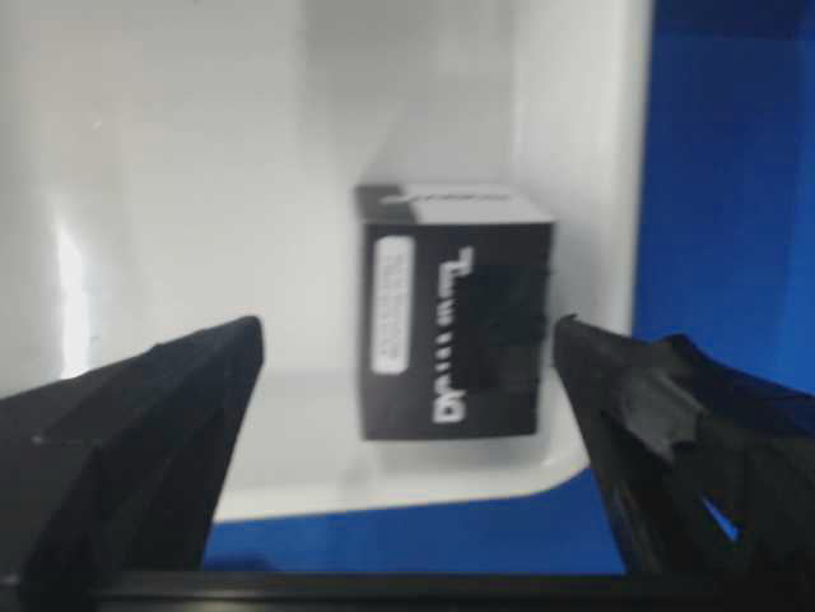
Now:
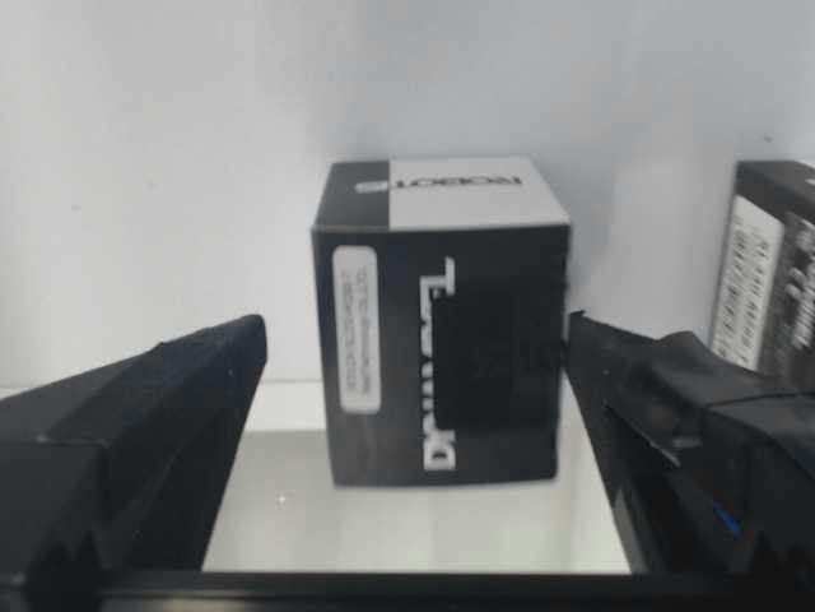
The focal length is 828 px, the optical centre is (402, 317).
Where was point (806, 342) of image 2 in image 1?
out of view
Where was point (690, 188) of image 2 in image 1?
out of view
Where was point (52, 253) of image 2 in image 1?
out of view
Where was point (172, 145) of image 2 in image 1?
out of view
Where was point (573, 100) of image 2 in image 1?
out of view
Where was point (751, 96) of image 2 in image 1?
out of view
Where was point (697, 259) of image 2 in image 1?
out of view
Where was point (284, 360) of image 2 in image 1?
out of view
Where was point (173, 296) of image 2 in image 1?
out of view
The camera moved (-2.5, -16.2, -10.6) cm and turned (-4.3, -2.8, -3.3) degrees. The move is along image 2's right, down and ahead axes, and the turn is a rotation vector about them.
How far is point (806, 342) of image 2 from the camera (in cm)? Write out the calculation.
Same point in image 1: out of view, so can't triangulate
Depth by eye: about 16.8 cm
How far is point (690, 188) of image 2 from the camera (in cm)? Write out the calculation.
Same point in image 1: out of view, so can't triangulate
Depth by eye: about 20.3 cm
